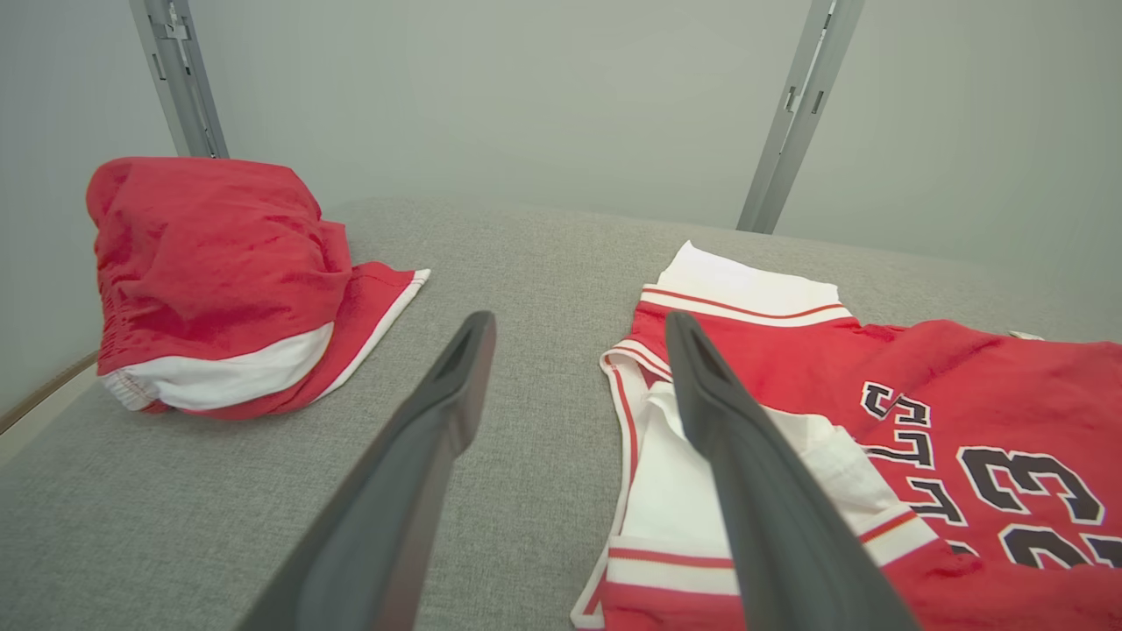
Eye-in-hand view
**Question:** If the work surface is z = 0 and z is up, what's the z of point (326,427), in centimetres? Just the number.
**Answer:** 0.0

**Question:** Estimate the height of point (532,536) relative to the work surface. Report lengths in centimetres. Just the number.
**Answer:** 0.0

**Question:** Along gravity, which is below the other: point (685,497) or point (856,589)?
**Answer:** point (685,497)

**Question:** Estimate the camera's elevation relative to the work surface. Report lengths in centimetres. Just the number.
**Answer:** 20.9

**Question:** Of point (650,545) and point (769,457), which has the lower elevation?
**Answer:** point (650,545)

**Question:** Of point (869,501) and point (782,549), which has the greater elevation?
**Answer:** point (782,549)

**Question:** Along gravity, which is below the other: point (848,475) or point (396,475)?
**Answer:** point (848,475)

